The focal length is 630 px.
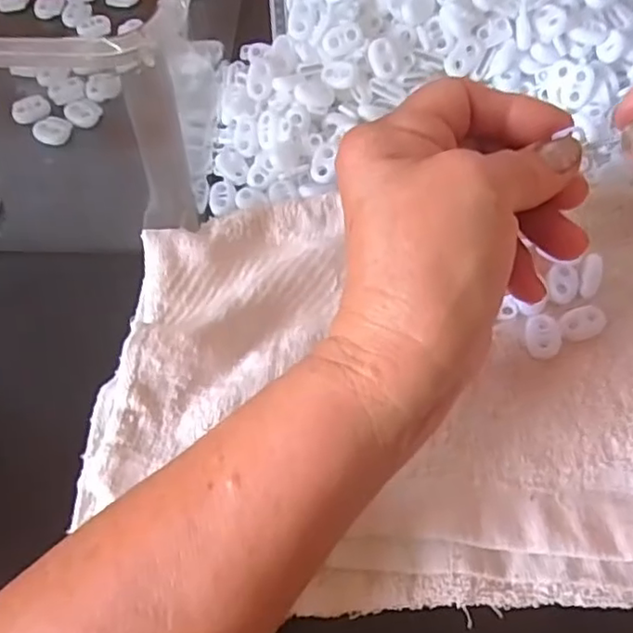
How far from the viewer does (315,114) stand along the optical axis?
34.7 centimetres

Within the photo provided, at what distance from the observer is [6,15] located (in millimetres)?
440

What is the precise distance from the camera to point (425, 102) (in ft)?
0.743

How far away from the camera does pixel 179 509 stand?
197 millimetres

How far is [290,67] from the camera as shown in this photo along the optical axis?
35.7cm

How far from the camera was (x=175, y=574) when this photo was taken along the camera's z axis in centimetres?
19.1

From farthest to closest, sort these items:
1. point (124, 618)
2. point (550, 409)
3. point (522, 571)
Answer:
1. point (550, 409)
2. point (522, 571)
3. point (124, 618)

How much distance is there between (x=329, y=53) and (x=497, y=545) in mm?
263

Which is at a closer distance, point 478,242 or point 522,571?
point 478,242

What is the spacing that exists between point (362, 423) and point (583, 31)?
0.878ft

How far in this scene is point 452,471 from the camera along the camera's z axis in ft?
0.852

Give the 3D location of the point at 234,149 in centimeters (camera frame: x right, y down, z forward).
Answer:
(-4.6, -9.4, 35.5)

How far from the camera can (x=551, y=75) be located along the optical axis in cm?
34.5

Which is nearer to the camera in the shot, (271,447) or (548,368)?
(271,447)

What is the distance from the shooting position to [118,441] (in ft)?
0.894

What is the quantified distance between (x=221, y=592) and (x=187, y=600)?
0.40 inches

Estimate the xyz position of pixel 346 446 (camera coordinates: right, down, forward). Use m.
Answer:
(0.009, 0.041, 0.196)

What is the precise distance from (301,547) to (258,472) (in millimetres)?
30

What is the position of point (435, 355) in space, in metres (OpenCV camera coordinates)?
(0.037, 0.012, 0.195)

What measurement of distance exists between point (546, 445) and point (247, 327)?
14.0cm

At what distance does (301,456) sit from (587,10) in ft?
0.980

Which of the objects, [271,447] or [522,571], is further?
[522,571]

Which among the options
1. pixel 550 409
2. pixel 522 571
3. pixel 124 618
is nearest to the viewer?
pixel 124 618
